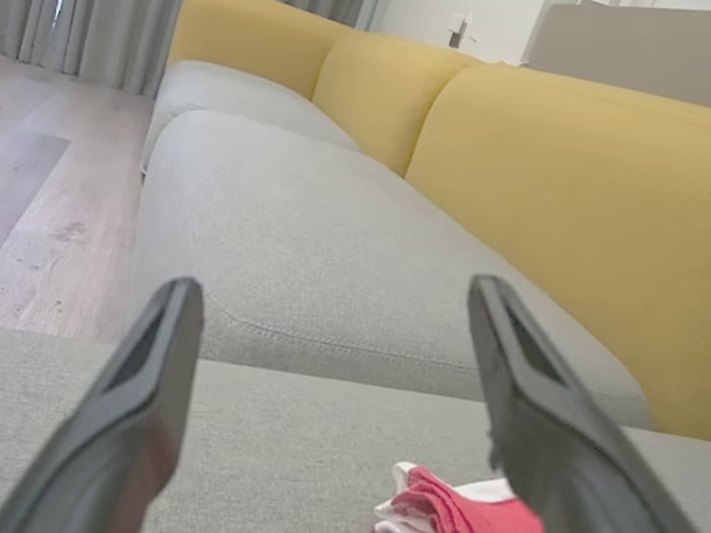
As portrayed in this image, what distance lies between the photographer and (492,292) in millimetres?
102

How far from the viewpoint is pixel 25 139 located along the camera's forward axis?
2.049 meters

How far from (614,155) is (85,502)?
1.061 m

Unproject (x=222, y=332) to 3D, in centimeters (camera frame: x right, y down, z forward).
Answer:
(-12.0, 5.9, 60.3)

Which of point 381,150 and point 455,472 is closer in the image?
point 455,472

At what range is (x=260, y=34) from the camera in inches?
106.59

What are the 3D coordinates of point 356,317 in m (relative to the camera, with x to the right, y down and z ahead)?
(0.001, 0.050, 0.662)

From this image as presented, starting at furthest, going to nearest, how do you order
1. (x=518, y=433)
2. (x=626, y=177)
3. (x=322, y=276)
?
1. (x=626, y=177)
2. (x=322, y=276)
3. (x=518, y=433)

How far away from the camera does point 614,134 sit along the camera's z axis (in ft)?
3.431

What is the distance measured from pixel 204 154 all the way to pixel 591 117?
2.113 feet

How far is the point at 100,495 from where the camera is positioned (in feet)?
0.229

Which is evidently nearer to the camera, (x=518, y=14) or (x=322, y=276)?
(x=322, y=276)

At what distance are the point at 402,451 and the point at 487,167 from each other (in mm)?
1051

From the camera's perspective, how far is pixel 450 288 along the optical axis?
2.589 ft

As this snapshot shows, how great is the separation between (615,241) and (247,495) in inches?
31.51

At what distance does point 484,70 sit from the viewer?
1581 mm

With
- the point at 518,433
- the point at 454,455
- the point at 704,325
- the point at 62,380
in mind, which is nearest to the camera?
the point at 518,433

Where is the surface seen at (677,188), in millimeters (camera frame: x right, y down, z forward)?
(423, -103, 891)

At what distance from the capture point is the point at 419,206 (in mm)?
1222

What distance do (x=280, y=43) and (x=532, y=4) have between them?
1.138 meters

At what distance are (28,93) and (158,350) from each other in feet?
9.714

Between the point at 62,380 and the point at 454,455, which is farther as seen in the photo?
the point at 454,455

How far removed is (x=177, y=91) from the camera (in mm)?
1909
